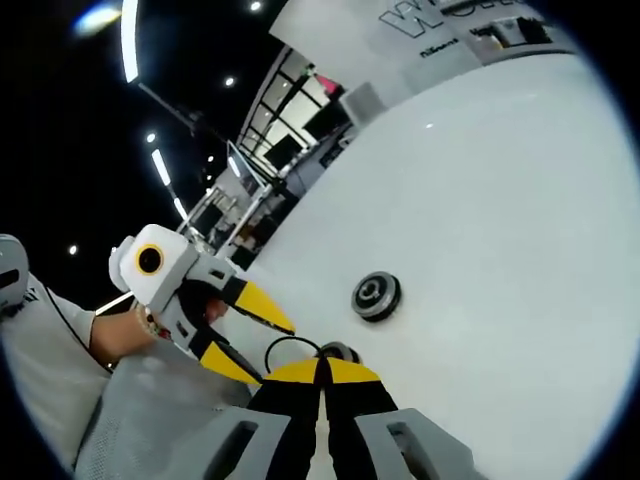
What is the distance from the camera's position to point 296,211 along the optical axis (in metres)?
0.66

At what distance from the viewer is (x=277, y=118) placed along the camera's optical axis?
361.9cm

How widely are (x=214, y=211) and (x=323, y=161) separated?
7.897 ft

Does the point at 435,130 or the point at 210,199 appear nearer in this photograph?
the point at 435,130

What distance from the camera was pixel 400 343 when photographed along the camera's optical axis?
137 millimetres

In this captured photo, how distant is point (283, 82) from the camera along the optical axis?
278.5cm

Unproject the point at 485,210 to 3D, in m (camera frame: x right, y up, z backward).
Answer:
(0.147, 0.040, -0.146)

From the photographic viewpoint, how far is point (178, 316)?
14.5 cm

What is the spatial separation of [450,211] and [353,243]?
0.442 ft

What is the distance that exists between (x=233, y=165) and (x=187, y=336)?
0.88m

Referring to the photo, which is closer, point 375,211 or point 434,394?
point 434,394

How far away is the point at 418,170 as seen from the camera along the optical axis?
0.28 meters

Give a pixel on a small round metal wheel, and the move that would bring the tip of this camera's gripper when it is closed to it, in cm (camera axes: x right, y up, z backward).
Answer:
[341, 353], offset (1.0, -1.2, -2.0)

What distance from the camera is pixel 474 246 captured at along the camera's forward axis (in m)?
0.14

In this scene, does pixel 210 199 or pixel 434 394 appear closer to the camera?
pixel 434 394

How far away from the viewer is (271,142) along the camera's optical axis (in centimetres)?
429.6

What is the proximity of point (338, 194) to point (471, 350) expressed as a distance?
1.382 ft

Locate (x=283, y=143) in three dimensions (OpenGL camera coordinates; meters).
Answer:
(-0.545, 1.556, -2.616)
